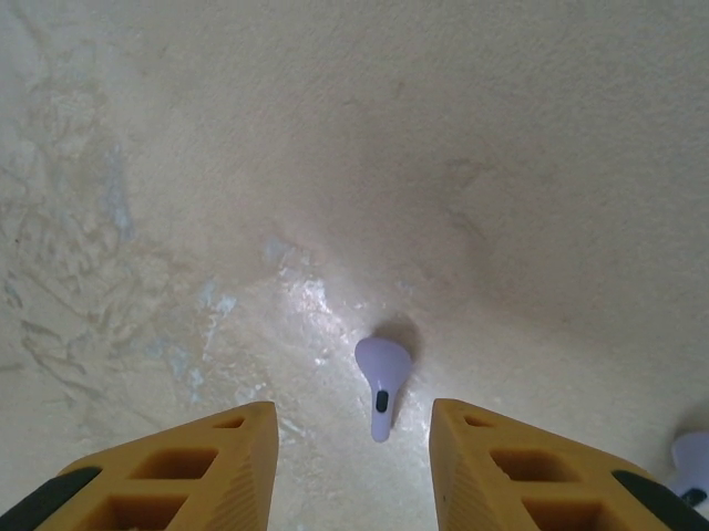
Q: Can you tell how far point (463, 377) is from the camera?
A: 12.3 cm
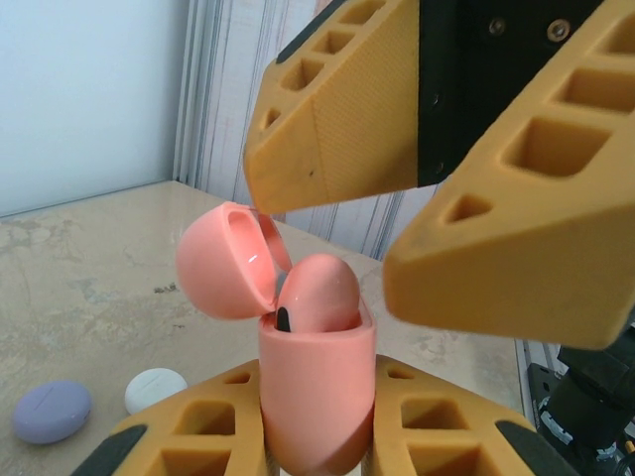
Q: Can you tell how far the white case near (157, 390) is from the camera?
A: 31.9 cm
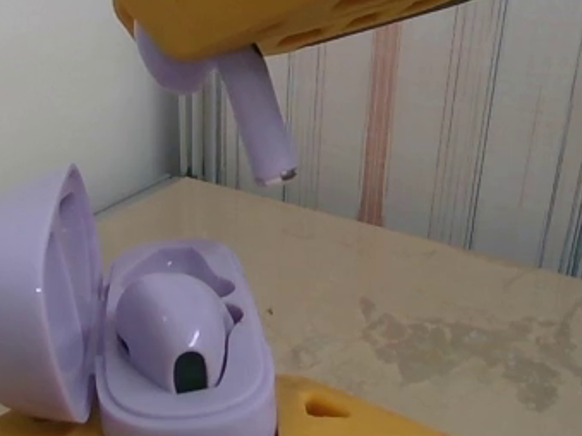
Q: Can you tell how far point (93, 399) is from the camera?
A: 7.5 cm
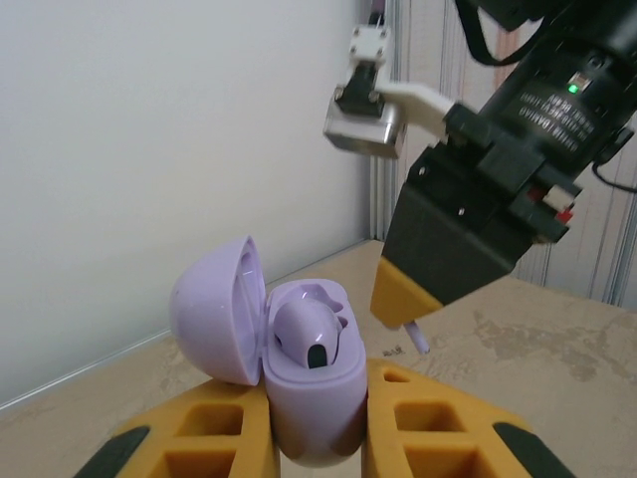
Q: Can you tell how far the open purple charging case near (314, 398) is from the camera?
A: 6.6 cm
